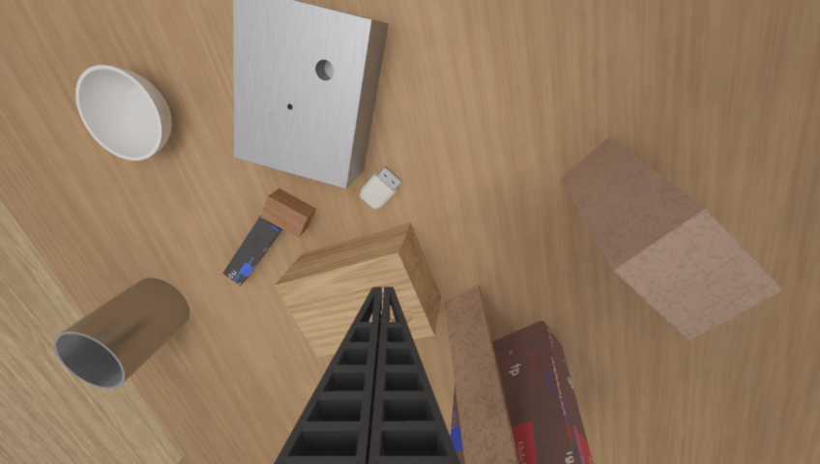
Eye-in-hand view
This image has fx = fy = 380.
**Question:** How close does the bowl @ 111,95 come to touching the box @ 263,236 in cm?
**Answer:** 11

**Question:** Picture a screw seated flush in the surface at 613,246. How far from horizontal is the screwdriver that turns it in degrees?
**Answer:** 0

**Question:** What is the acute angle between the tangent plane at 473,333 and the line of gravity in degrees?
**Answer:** 19

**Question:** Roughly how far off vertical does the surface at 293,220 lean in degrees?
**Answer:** 90

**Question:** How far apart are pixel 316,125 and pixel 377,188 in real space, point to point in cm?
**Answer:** 9

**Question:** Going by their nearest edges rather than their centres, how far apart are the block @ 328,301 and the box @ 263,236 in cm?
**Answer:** 3

